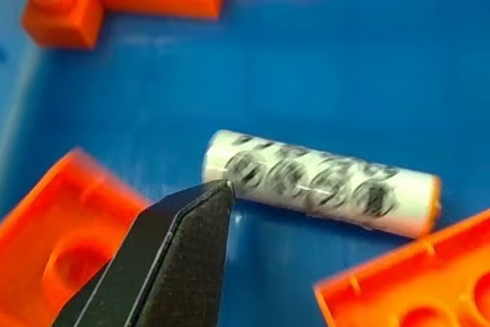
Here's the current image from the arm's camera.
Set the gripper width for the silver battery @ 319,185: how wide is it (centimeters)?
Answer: Close to 1.4 centimeters.
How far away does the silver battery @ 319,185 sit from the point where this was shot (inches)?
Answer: Estimated at 4.3 inches.
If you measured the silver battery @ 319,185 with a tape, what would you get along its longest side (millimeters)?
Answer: It measures roughly 50 millimeters.
